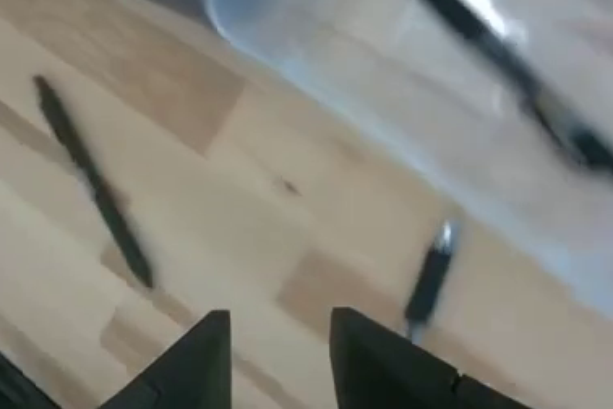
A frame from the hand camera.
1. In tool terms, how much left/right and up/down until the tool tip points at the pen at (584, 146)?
right by 0.14 meters; up by 0.01 meters
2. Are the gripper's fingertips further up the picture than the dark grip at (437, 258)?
no
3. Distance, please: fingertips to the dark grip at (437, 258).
0.16 meters
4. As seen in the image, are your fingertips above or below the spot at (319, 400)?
above
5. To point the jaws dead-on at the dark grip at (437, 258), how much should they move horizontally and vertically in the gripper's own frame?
right by 0.09 meters; down by 0.04 meters
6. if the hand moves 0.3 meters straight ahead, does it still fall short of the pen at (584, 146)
no
